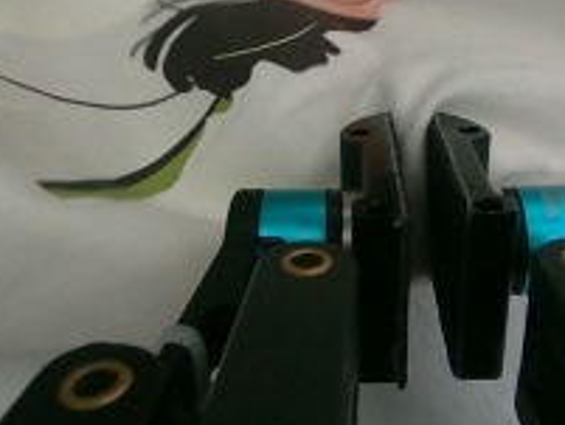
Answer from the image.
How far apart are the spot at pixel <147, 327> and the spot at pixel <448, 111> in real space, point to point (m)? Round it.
0.06
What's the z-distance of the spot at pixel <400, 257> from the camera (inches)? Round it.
3
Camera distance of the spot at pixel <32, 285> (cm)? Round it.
10
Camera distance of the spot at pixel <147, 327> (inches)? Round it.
4
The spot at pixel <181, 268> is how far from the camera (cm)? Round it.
10
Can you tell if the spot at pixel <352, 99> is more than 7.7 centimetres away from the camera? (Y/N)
Y
